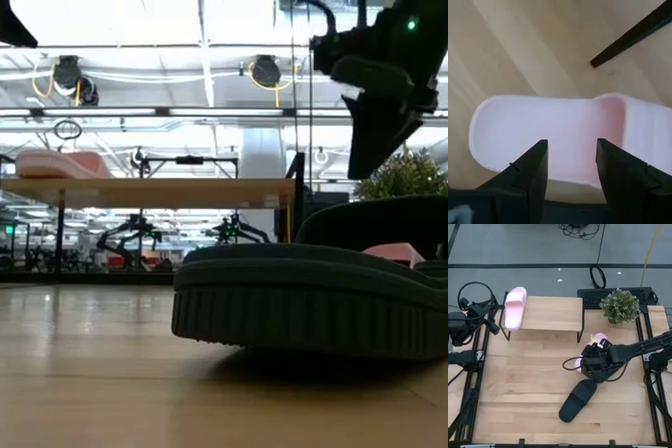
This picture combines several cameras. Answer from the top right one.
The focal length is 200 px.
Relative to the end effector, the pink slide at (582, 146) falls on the right.
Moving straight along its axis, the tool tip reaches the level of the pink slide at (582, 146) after 110 millimetres.
